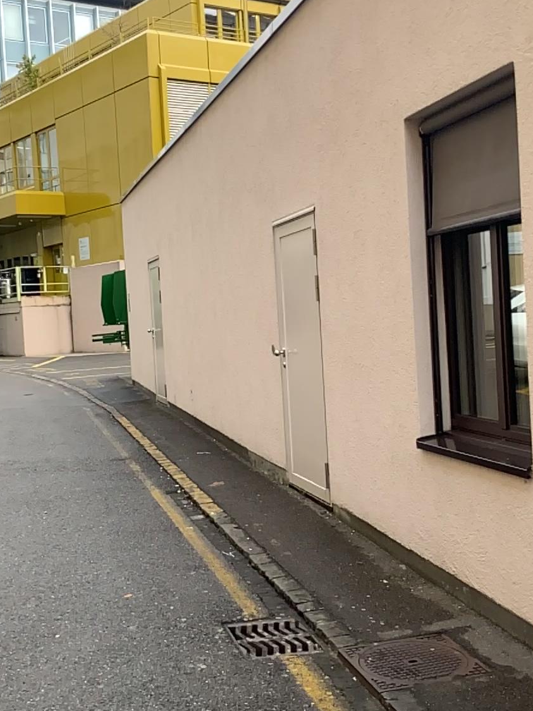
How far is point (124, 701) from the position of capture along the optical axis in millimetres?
4042

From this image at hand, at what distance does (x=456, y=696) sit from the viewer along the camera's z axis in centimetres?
396

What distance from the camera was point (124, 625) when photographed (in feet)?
16.4

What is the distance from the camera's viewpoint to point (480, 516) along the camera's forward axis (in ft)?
15.7

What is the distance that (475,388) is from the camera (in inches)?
194

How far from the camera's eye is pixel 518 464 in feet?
14.4

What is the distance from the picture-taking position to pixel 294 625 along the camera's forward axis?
16.3 ft

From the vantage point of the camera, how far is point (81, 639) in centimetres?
478
